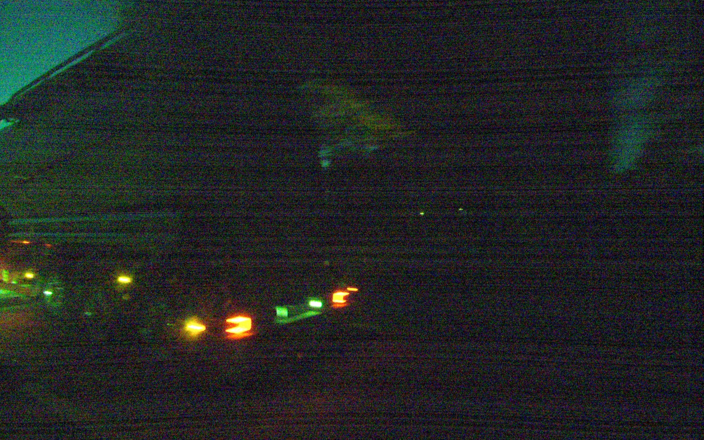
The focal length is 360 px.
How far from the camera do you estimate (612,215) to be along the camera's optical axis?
1574 cm

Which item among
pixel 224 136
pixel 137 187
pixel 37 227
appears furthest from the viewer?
pixel 37 227

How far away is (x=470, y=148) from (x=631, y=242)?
6.00 metres

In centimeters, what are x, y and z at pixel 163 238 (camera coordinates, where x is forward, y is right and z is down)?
(353, -185, 12)

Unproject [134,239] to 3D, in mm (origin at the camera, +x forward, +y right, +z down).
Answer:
(3868, -2341, 133)

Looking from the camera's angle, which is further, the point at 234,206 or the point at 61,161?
the point at 61,161

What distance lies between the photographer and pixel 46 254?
655 centimetres

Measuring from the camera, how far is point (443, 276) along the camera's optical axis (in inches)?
388

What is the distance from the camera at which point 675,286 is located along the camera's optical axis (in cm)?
675

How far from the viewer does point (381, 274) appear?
1149cm

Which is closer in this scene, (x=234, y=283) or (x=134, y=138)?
(x=234, y=283)

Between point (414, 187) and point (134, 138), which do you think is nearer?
point (134, 138)

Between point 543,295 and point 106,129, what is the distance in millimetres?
8963

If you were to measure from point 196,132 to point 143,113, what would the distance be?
2.57 feet

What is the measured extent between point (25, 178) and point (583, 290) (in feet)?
37.7

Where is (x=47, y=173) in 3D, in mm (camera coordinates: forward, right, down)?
(5140, -4347, -728)

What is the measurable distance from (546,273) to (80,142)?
8778mm

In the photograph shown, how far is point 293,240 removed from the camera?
11.3ft

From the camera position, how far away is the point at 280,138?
3.51 metres

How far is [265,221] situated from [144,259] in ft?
6.06

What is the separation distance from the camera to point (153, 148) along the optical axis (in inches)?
144

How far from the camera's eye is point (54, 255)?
627 cm

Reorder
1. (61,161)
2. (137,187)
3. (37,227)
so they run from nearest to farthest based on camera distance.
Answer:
(137,187) → (61,161) → (37,227)
